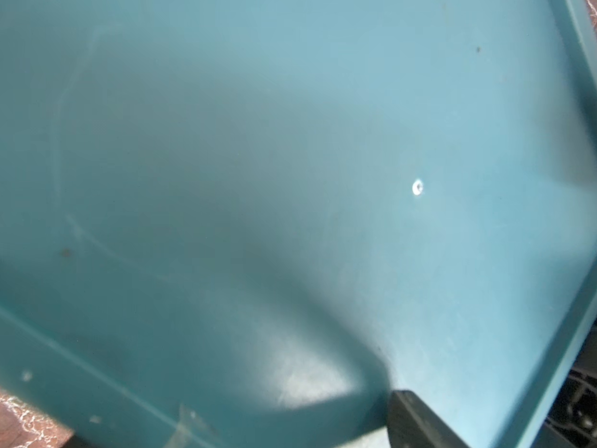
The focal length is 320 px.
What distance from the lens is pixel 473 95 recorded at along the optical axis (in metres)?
0.107

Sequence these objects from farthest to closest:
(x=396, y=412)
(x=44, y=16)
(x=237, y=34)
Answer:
(x=396, y=412)
(x=237, y=34)
(x=44, y=16)

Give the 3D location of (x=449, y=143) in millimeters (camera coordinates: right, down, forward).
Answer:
(44, -23, 104)

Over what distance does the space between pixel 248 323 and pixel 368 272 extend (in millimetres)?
38

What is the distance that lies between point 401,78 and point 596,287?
13.5cm

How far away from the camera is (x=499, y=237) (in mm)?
117

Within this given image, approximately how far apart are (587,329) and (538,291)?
0.039 meters

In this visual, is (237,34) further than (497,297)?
No

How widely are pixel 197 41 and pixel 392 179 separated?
0.060 metres

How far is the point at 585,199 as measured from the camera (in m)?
0.142

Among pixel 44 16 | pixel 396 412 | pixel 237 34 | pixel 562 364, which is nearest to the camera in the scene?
pixel 44 16

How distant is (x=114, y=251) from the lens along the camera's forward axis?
62 millimetres

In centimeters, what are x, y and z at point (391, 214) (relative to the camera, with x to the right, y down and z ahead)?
(2.5, -0.3, 9.4)

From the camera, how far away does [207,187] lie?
71mm

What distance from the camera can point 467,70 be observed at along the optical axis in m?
0.105

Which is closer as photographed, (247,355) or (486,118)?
(247,355)

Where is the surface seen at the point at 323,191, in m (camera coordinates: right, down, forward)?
(0.006, -0.008, 0.082)

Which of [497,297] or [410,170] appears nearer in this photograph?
[410,170]

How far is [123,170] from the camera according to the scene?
0.203ft

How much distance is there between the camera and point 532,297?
14.0 cm

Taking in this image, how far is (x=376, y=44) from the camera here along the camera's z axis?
0.088m

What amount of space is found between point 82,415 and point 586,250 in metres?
0.193

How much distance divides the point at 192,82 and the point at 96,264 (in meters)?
0.041
